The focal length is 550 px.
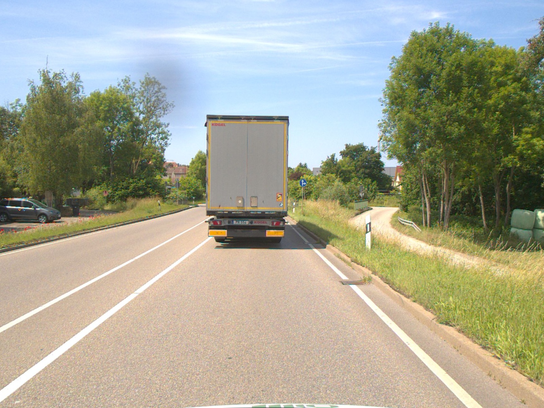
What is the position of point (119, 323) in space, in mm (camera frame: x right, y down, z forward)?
(-1912, 1428, 6871)

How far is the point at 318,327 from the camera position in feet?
22.4

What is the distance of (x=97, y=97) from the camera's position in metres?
63.7

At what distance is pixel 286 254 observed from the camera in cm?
1600

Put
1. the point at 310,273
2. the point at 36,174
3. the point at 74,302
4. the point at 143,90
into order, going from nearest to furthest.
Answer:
the point at 74,302 → the point at 310,273 → the point at 36,174 → the point at 143,90

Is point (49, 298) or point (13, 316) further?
point (49, 298)

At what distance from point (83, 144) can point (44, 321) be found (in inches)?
1802

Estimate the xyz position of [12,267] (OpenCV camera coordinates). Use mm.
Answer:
(-5912, 1378, 12428)

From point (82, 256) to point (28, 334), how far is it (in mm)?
8998

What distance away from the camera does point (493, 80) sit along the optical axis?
3805 cm

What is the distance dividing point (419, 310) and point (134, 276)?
19.5 feet

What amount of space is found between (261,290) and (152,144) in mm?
68805

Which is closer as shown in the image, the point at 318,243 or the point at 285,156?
the point at 285,156

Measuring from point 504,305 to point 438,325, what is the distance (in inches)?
32.8

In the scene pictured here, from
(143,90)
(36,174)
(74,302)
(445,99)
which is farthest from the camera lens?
(143,90)

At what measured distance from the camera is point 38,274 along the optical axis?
11.1 meters

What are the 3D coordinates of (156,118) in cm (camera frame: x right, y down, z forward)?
(-1458, -1026, 6883)

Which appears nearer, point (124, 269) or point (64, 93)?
point (124, 269)

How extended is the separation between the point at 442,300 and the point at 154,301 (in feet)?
13.5

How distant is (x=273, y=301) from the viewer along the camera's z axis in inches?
328

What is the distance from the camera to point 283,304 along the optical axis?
8167 millimetres

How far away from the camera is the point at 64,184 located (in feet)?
162

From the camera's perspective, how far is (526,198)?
156 feet
